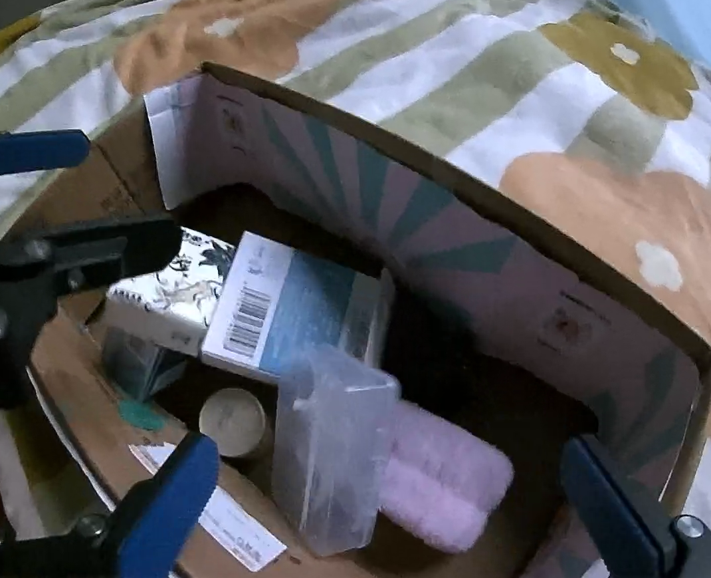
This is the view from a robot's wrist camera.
Relative to the camera, point 66,181 sits at a depth of 18.2 centimeters.
Relative to the camera, point 491,52 sits at a depth of 36.4 centimeters.
Relative to the camera, point 552,288 sits at a depth of 14.6 centimeters.
Relative to the camera, point 307,364 sits at a depth of 16.5 centimeters.
